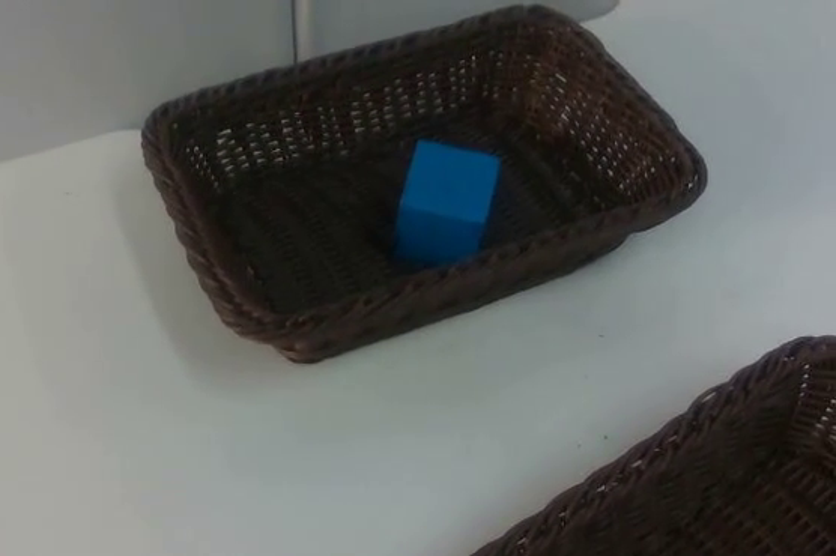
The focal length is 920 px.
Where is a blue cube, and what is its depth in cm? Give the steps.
Pixel: (450, 187)
Endpoints: (402, 196), (488, 218)
Size in the image = sqrt((488 - 402)^2 + (218 - 196)^2) = 89 px
Physical size: about 4.9 cm
Distance = focal length * physical size / size in the image = 920 * 4.9 / 89 = 50.7 cm
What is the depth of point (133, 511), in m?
0.478
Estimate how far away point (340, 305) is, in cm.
46.5
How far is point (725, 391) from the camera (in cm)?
44.8
